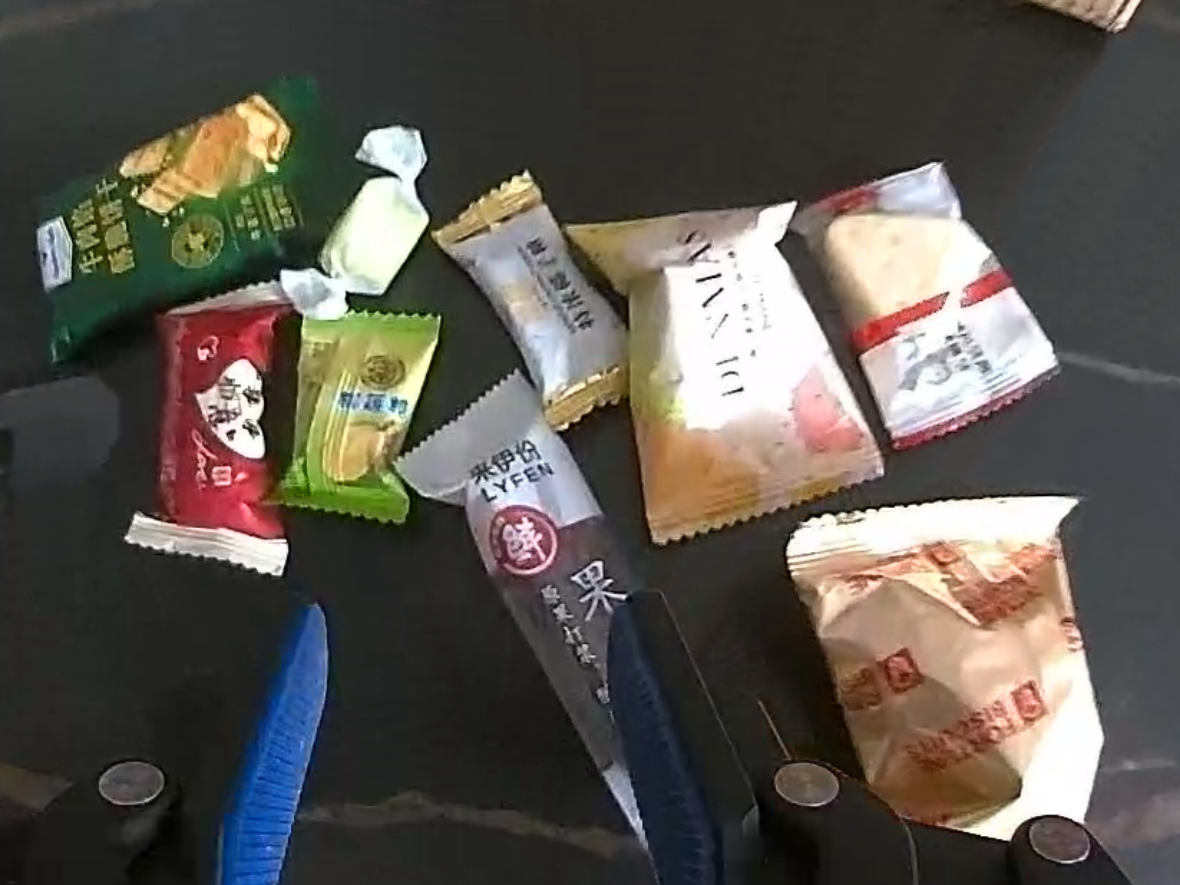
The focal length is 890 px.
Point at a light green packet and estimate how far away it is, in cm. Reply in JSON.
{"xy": [360, 429], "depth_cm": 18.2}
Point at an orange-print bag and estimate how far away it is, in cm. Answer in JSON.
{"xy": [954, 664], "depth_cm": 12.6}
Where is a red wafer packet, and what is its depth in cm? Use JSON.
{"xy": [222, 441], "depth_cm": 18.1}
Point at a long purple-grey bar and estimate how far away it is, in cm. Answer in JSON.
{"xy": [545, 583], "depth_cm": 16.1}
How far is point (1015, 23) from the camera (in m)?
0.20
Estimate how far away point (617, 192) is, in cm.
20.4
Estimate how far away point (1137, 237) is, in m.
0.18
